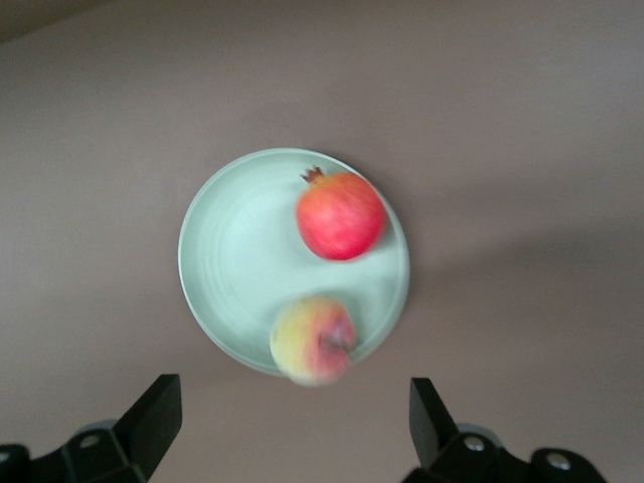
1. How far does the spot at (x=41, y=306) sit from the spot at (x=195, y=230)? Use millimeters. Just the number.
227
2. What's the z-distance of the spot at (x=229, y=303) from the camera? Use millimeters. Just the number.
420
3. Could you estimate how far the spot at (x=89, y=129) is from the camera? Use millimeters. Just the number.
414
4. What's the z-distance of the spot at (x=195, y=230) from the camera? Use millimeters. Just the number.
403
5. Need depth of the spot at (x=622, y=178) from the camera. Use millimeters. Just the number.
357
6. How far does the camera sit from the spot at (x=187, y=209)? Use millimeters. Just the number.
416
